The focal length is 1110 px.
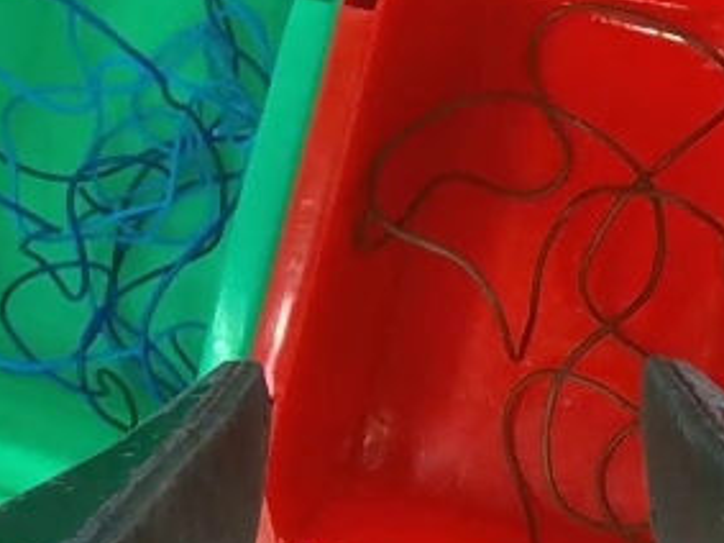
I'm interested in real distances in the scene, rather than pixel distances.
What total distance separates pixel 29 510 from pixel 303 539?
0.177 metres

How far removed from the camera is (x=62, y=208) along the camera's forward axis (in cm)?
32.1

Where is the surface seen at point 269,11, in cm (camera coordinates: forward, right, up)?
(30.7, -2.5, 7.2)

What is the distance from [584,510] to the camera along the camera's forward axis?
291mm

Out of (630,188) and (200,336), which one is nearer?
(630,188)

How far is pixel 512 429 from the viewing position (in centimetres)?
29.7

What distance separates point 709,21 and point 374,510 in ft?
0.510

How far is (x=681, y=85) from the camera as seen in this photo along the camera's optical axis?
0.938 ft

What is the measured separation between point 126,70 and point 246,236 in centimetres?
10.8

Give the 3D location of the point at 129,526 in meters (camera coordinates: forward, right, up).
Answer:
(0.092, -0.019, -0.021)

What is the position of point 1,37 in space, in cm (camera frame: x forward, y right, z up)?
(29.5, -9.3, 6.1)

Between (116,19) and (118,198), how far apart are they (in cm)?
5.1

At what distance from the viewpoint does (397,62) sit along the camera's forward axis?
0.250 metres

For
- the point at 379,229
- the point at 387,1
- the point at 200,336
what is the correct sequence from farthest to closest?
the point at 200,336, the point at 379,229, the point at 387,1

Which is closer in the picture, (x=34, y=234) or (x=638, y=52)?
(x=638, y=52)

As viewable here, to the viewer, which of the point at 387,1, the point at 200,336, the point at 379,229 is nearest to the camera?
the point at 387,1

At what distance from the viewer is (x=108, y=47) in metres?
0.321

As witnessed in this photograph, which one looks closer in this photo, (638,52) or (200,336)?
(638,52)

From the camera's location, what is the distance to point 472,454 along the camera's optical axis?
30.0cm

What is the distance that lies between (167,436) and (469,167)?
0.649ft

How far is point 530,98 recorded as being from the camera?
0.968 feet

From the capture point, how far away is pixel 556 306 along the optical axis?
0.966 ft

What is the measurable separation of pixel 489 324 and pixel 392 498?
0.177 ft
